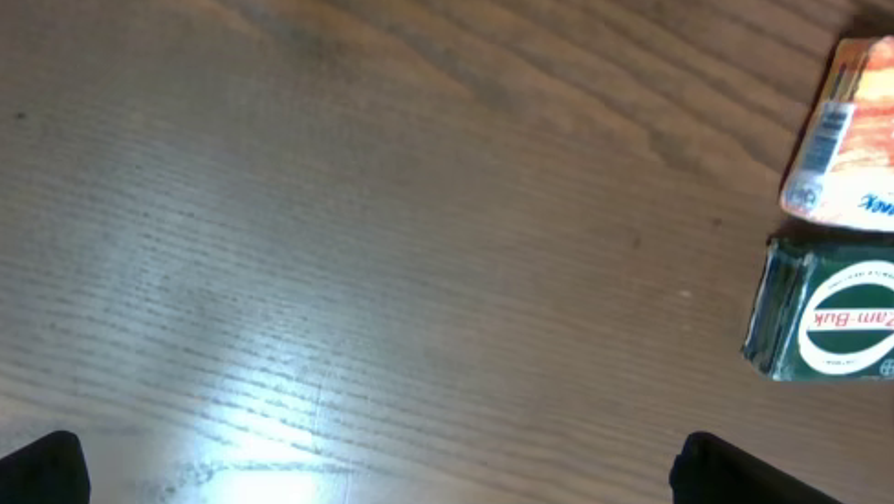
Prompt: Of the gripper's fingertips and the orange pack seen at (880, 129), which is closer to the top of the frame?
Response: The orange pack seen at (880, 129).

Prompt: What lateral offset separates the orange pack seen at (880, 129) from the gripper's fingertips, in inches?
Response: 7.9 in to the right.

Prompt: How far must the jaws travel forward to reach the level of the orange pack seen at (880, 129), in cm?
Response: 16.3 cm.

